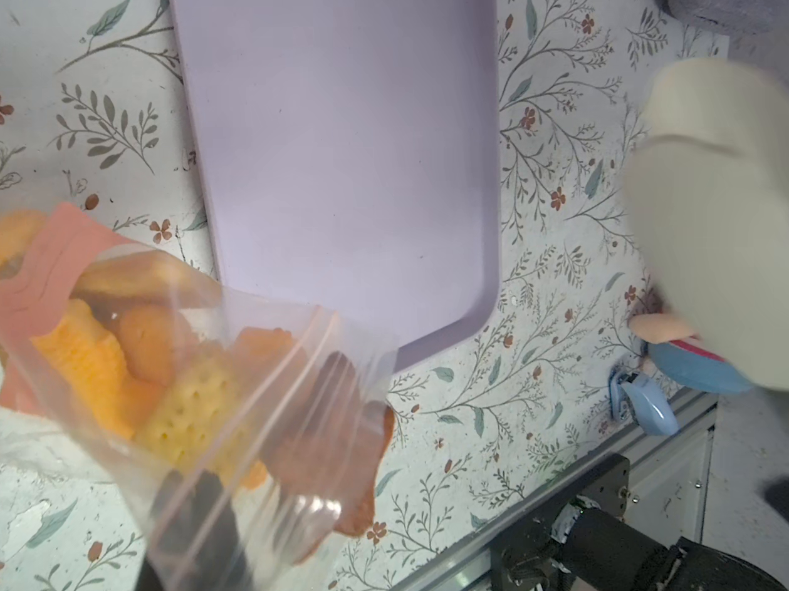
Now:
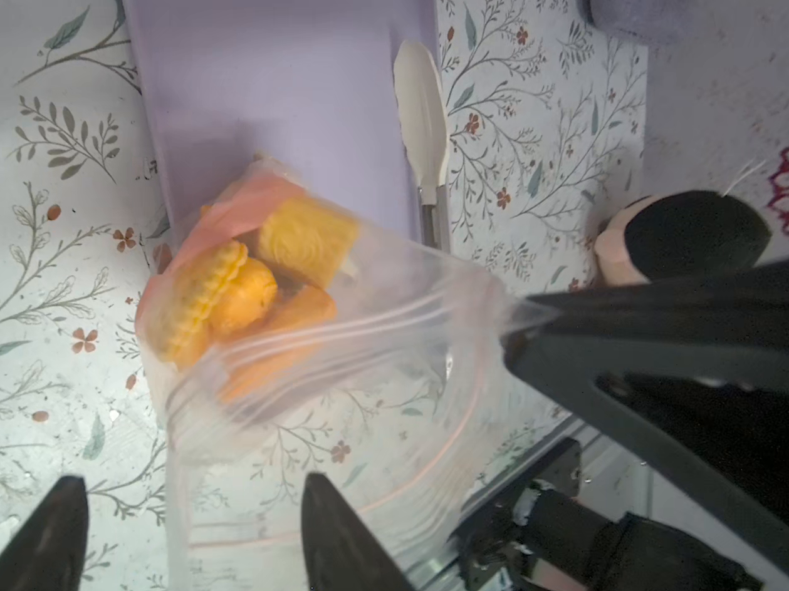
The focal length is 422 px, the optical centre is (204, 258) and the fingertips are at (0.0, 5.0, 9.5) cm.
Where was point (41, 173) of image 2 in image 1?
[81, 161]
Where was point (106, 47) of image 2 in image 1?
[149, 34]
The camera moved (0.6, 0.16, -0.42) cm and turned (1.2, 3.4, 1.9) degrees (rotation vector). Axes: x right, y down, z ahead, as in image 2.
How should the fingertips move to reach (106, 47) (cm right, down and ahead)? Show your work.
In image 1: (149, 34)
Lens distortion: small
With the camera's turn undone = (149, 34) rotated by (-1.2, -3.4, -1.9) degrees = (117, 45)
Shift in x = 117 - 106 = 11 px
Pixels from centre = 117 - 204 = -87 px
Depth = (focal length · move right - pixels from centre · move ahead) / shift = (422 · 0.6 - (-87) · (-0.42)) / 11 = (253.2 - 36.54) / 11 = 216.66 / 11 = 19.7 cm
Right of the camera ≈ -4.5 cm
Down from the camera ≈ -9.2 cm
Offset = (right, down, depth) - fingertips = (-4.5, -9.2, 19.7) - (0.0, 5.0, 9.5) = (-4.5, -14.2, 10.2) cm
Would closing now pinch that exact spot? no
